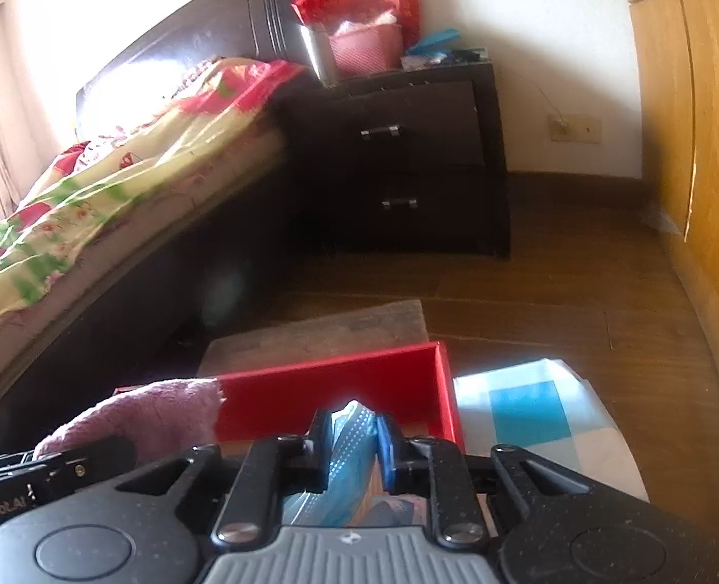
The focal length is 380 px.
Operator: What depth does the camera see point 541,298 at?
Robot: 0.756 meters
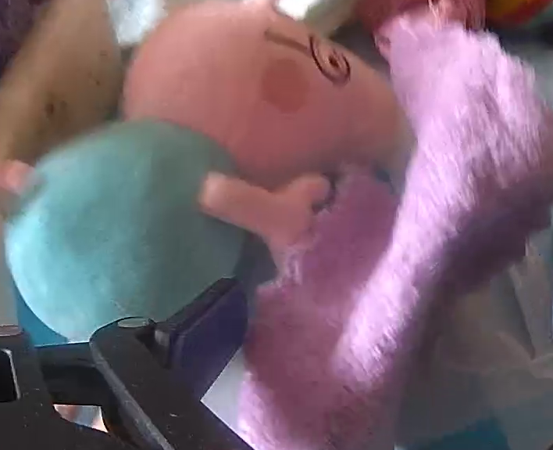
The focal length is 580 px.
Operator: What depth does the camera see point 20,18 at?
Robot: 0.200 meters
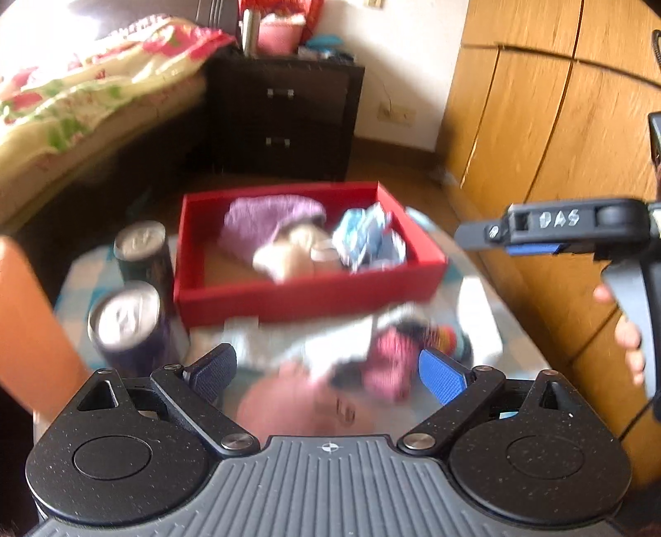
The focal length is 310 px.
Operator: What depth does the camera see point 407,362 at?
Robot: 0.250 meters
